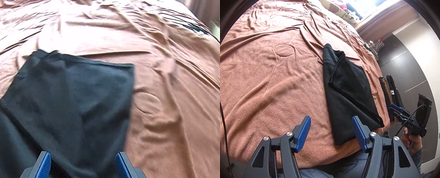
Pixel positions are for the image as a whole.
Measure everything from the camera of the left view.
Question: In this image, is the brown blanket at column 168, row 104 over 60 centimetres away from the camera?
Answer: no

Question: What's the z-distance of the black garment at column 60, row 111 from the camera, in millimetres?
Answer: 250 millimetres.

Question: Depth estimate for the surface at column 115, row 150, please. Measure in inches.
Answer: The surface at column 115, row 150 sits about 8.2 inches away.

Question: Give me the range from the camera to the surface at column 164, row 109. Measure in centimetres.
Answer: 28.2 centimetres, roughly.

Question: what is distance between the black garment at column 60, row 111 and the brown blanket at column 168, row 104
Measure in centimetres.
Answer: They're about 21.5 centimetres apart.

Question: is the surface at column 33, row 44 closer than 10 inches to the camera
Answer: no

